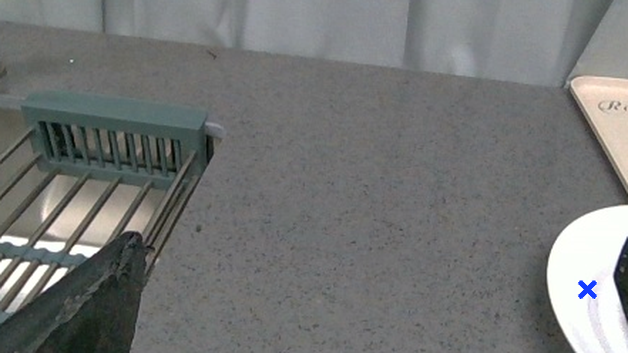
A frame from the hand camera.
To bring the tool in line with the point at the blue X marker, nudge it right.
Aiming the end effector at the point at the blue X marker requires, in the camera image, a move down.
